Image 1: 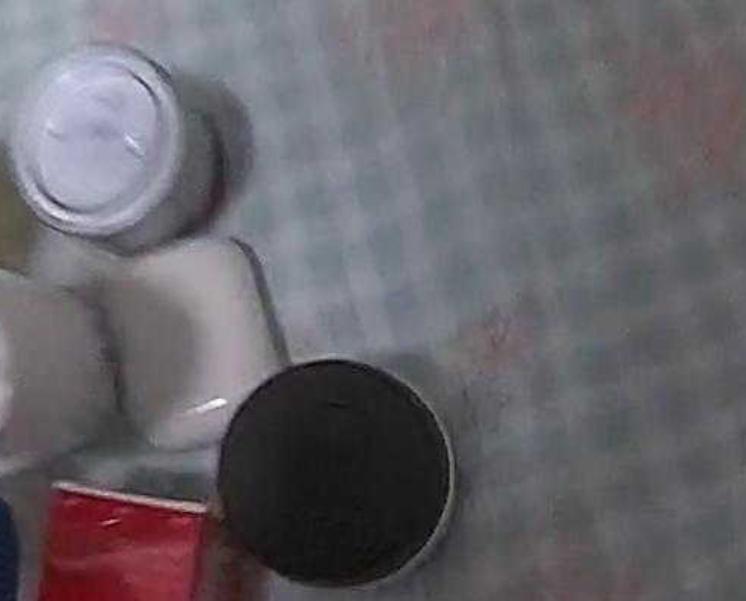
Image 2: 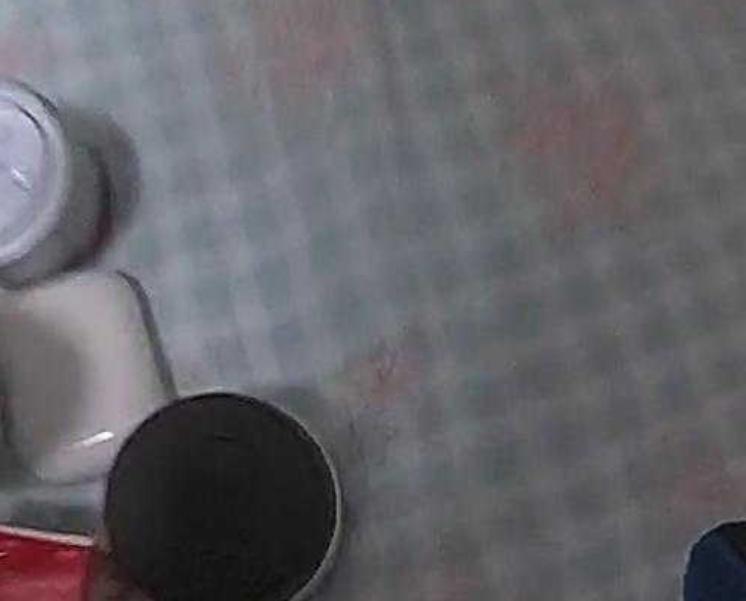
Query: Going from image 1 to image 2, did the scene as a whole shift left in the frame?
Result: yes
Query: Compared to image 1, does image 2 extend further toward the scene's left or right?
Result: right
